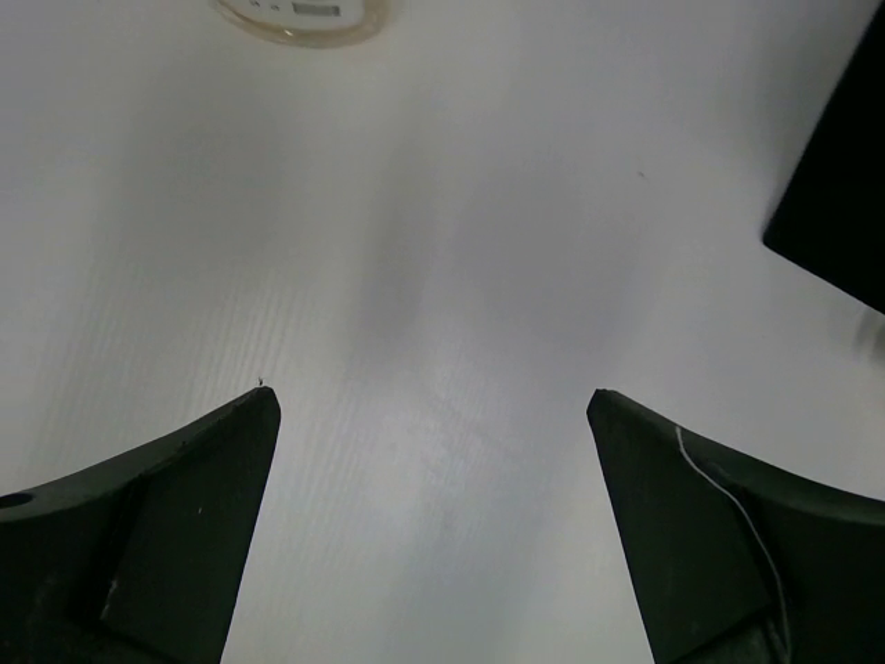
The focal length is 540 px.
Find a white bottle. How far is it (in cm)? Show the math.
Pixel: (321, 24)
Opposite edges: (235, 23), (382, 23)
Size in the image = 382 − 235 = 147 px
Physical size ≈ 7.8 cm
Depth = focal length × physical size ÷ size in the image = 540 × 7.8 ÷ 147 = 28.7 cm
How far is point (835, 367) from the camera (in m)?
0.347
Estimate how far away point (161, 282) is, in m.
0.288
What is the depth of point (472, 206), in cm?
30.9
